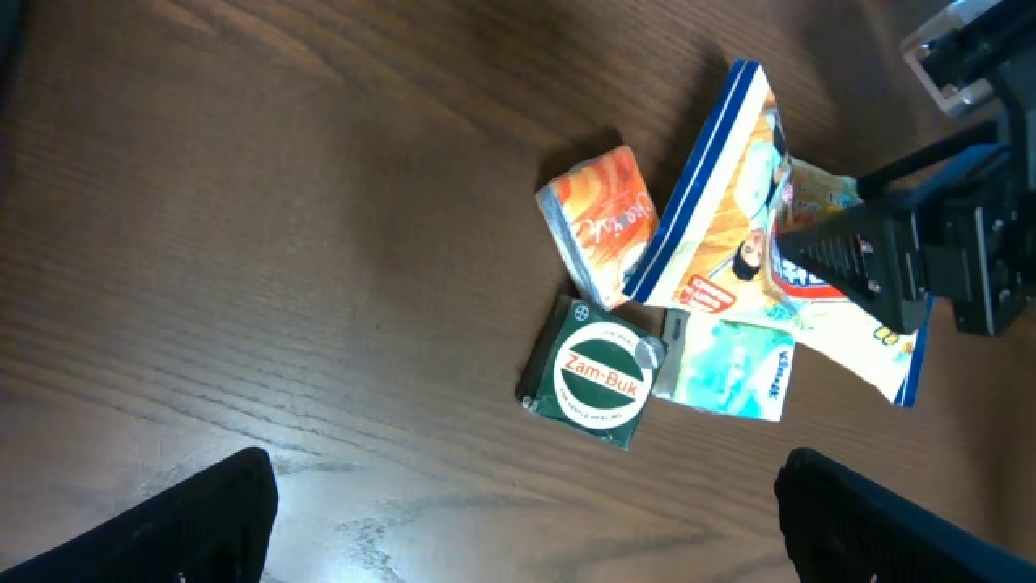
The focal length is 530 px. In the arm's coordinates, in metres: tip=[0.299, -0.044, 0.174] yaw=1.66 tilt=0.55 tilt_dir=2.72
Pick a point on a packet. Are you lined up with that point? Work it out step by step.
Packet: at (594, 203)
Spot straight below the gripper: (415, 363)
Error right in the image ≈ 0.085 m
Error up in the image ≈ 0.083 m
Image right, in the arm's axes = (cos(yaw), sin(yaw)) = (cos(1.66), sin(1.66)) = (-0.089, 0.996)
Image up, in the arm's axes = (-sin(yaw), cos(yaw)) = (-0.996, -0.089)
Move = error right × image right + error up × image up = 0.085 × (-0.089, 0.996) + 0.083 × (-0.996, -0.089) = (-0.090, 0.077) m
Target = tip + move = (0.299, -0.044) + (-0.090, 0.077) = (0.209, 0.033) m
Length of the move = √((-0.090)² + 0.077²) = 0.118 m
Lined up (within 0.02 m)? 0.118 ≥ 0.02, so no
